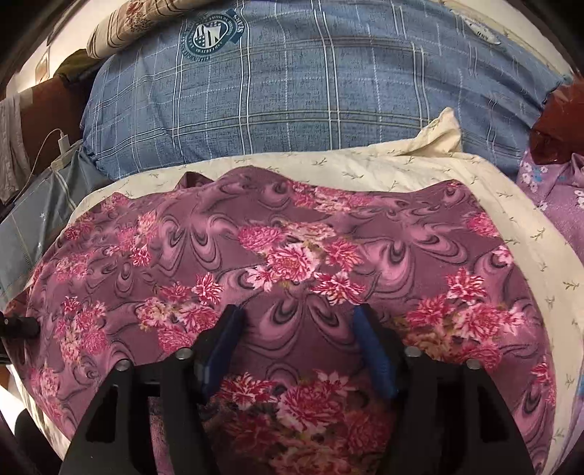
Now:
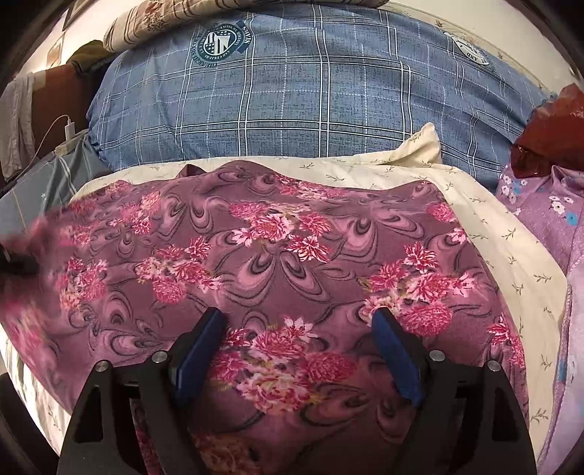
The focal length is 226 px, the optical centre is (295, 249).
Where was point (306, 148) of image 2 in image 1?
[315, 141]
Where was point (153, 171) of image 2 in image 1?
[152, 179]
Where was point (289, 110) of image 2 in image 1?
[294, 100]
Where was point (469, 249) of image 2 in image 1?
[516, 273]
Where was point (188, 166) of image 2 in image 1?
[188, 174]
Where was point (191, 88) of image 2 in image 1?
[184, 85]
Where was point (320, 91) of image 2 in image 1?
[326, 77]
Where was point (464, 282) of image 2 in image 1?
[513, 317]
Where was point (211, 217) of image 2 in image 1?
[218, 248]
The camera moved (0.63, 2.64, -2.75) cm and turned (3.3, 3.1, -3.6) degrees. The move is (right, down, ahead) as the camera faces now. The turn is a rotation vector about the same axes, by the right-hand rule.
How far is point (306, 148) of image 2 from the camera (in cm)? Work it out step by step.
In image 1: (315, 141)
Lens distortion: too large to triangulate
Estimated depth ≈ 37.5 cm
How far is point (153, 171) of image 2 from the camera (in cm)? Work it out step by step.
In image 1: (152, 179)
Lens distortion: too large to triangulate
Estimated depth ≈ 33.6 cm
